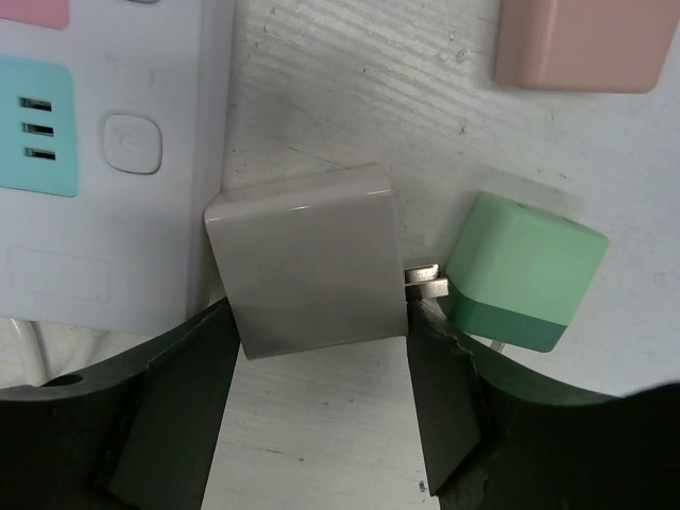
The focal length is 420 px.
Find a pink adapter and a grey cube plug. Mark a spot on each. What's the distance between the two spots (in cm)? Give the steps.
Pink adapter: at (580, 43), depth ≈ 10.8 cm
Grey cube plug: at (308, 255), depth ≈ 12.6 cm
Gap across the image ≈ 9.1 cm
Depth gap = 12.6 - 10.8 = 1.8 cm
Straight-line distance = sqrt(gap across the image^2 + depth gap^2) = sqrt(9.1^2 + 1.8^2) = 9.3 cm
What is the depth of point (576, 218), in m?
0.154
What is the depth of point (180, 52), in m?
0.103
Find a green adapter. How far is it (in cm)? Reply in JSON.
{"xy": [523, 271], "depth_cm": 13.2}
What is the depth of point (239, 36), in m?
0.127
